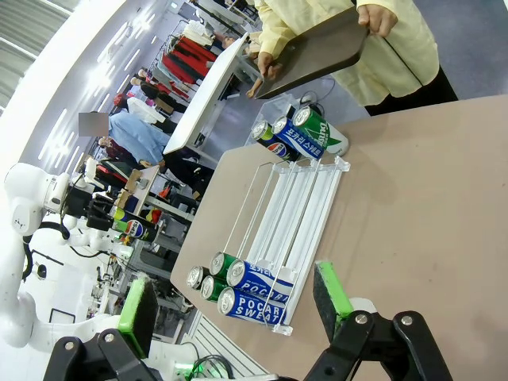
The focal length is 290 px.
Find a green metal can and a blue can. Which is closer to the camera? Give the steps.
Green metal can: pixel (221, 262), depth ≈ 57.0 cm
Blue can: pixel (246, 277), depth ≈ 49.6 cm
Comparison: 49.6 < 57.0
Closer to the camera: blue can
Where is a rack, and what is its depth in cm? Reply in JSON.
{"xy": [279, 244], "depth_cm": 66.4}
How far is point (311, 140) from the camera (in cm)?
64.5
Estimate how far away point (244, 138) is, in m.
3.314
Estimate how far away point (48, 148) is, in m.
3.476
